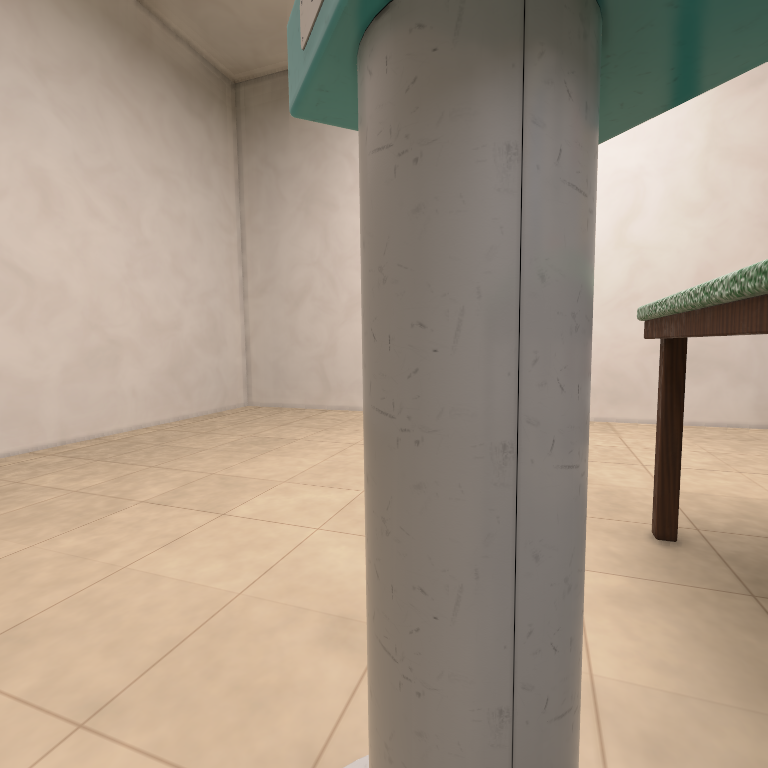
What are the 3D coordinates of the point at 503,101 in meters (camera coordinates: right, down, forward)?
(0.066, -0.156, 0.236)

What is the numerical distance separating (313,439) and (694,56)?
8.876ft

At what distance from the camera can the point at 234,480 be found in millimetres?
1994

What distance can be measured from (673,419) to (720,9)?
1273 millimetres

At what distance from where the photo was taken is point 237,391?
14.303 ft

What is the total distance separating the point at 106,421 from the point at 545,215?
11.497 feet

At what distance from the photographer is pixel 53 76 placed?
8.777 ft

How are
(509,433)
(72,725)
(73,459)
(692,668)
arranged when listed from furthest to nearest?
1. (73,459)
2. (692,668)
3. (72,725)
4. (509,433)

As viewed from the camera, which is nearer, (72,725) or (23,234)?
(72,725)

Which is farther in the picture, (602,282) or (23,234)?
(602,282)

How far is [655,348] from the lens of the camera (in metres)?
3.193

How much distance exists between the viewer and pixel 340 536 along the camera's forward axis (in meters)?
1.394

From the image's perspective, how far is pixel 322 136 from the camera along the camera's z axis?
12.988ft

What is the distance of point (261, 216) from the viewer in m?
4.257

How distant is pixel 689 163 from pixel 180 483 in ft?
12.614

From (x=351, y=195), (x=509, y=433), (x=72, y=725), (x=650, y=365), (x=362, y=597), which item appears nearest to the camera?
(x=509, y=433)

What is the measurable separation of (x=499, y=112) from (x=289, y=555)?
50.23 inches

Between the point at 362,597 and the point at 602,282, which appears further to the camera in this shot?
the point at 602,282

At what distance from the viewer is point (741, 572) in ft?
3.767

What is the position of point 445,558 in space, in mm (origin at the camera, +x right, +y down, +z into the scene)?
(38, 109, 266)

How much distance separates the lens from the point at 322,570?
3.886ft

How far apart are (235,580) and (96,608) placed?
0.315 meters

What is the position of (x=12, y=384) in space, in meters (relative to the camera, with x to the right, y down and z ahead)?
(-2.175, 0.003, 2.500)
